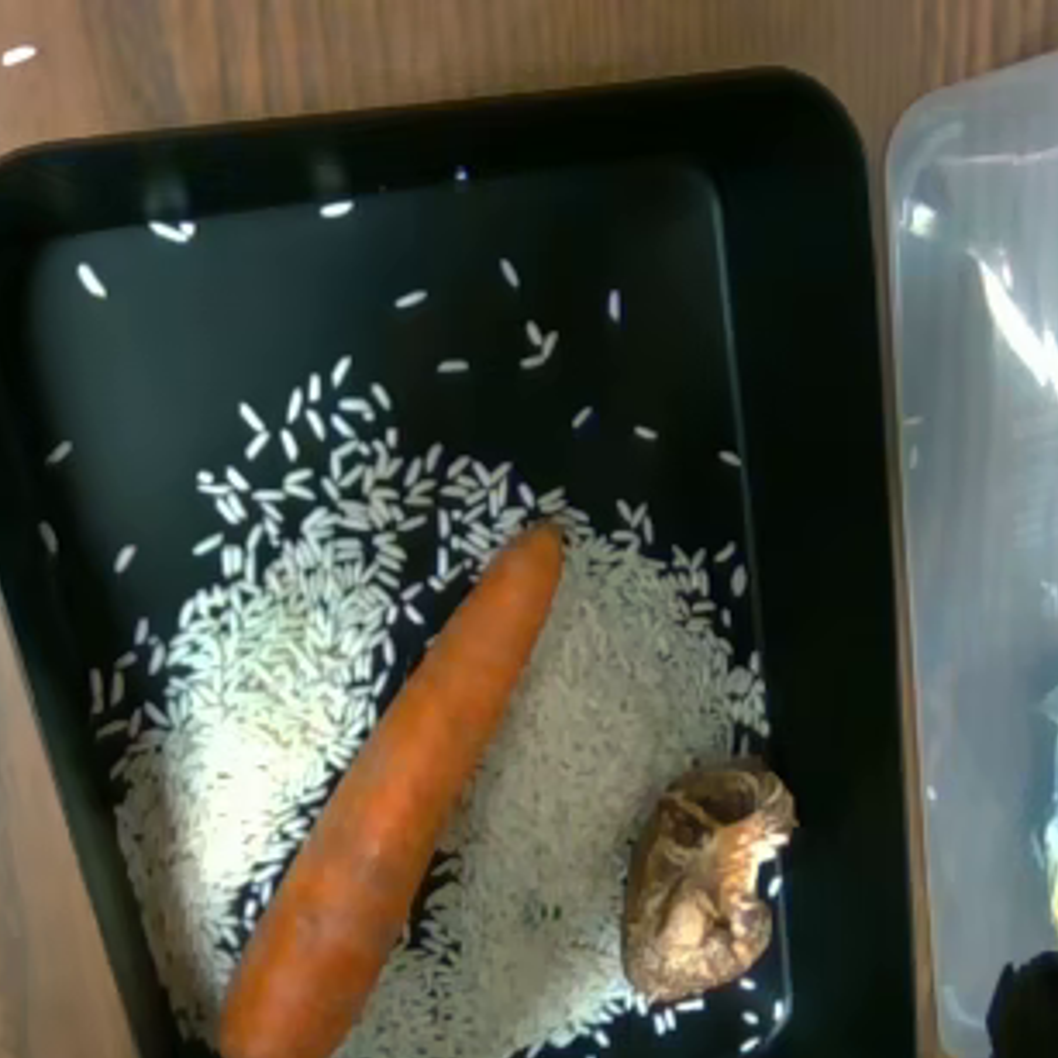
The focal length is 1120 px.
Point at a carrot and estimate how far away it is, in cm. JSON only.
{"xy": [329, 932], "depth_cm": 23.4}
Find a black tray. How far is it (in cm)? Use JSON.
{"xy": [673, 191], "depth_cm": 25.8}
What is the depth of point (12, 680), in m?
0.225
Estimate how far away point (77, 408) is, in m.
0.217
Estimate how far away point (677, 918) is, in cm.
27.6
